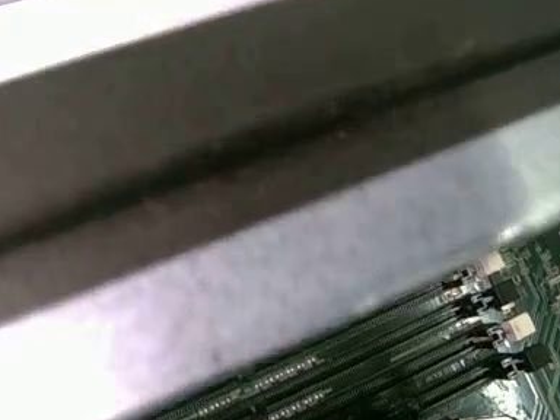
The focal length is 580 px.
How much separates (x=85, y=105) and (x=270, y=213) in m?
0.011

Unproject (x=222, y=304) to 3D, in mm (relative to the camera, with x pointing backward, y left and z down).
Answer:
(-31, 3, 5)

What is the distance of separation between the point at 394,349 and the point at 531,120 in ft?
0.499

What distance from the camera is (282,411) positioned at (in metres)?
0.172

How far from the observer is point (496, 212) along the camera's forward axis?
0.108ft

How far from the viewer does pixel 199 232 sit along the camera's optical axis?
3.1cm

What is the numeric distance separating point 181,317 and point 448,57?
0.070 feet

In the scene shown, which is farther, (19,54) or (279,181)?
(19,54)

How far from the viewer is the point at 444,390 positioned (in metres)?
0.175

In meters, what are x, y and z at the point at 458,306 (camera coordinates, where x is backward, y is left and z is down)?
(-0.178, -0.057, 0.031)

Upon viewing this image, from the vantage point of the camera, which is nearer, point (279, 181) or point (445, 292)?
point (279, 181)

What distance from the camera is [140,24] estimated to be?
0.224m

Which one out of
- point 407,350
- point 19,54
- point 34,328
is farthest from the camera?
point 19,54

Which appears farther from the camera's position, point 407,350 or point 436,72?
point 407,350

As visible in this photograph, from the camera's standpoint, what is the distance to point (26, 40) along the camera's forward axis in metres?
0.220

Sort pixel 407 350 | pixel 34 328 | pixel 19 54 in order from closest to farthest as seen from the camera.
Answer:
pixel 34 328 → pixel 407 350 → pixel 19 54

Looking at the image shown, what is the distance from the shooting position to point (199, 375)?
1.18 inches

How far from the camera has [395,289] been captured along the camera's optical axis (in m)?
0.032

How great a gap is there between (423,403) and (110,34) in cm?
17.1

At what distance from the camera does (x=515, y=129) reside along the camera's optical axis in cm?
3.4

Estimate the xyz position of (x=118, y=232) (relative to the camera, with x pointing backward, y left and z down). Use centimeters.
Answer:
(-3.1, 0.8, 0.1)
